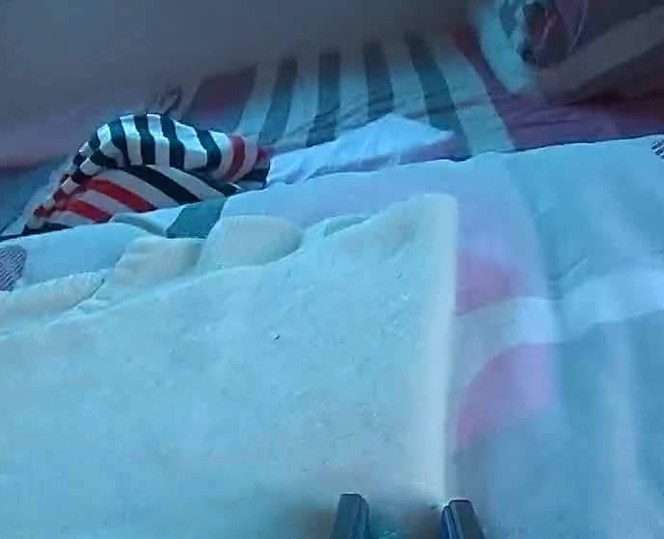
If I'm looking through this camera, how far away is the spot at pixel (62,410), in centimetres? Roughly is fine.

23 cm

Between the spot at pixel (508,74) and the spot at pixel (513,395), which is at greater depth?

The spot at pixel (508,74)

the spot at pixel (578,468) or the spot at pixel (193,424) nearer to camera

The spot at pixel (578,468)

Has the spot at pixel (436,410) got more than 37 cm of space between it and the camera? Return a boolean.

False

